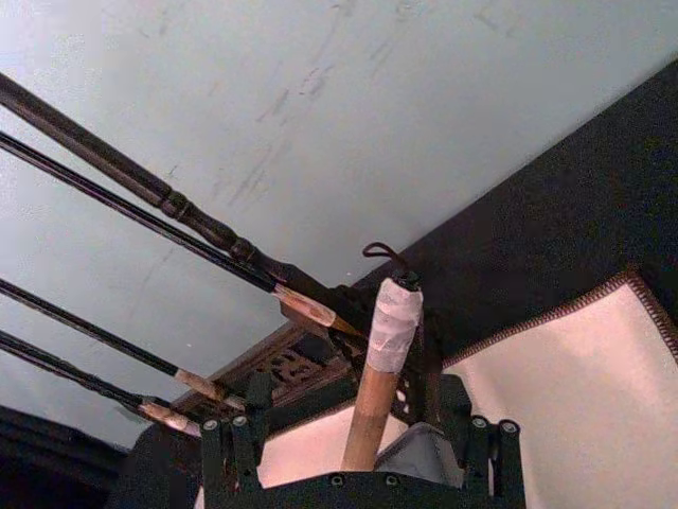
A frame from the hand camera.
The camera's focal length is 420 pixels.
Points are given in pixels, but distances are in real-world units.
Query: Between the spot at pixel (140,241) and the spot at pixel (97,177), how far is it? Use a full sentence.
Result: The distance separating the spot at pixel (97,177) and the spot at pixel (140,241) is roughly 86 millimeters.
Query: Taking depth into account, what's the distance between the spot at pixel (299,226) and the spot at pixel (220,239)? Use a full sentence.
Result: The real-world distance between the spot at pixel (299,226) and the spot at pixel (220,239) is approximately 209 millimeters.
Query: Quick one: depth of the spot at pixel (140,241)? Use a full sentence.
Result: The estimated depth of the spot at pixel (140,241) from the camera is 468 millimeters.
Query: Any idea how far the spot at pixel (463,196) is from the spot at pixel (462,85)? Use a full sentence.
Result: As the crow flies, the spot at pixel (463,196) to the spot at pixel (462,85) is 101 millimeters.
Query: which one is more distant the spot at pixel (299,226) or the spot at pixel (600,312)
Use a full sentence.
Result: Between the spot at pixel (299,226) and the spot at pixel (600,312), the object deeper in the scene is the spot at pixel (299,226).
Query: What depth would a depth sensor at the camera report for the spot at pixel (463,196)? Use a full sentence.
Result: In this image, the depth of the spot at pixel (463,196) is roughly 373 millimeters.
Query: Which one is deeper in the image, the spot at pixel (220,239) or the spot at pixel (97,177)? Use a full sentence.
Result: Between the spot at pixel (97,177) and the spot at pixel (220,239), the greater distance from the camera belongs to the spot at pixel (97,177).
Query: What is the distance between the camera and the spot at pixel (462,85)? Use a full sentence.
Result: Seen from the camera, the spot at pixel (462,85) lies at a depth of 307 millimeters.
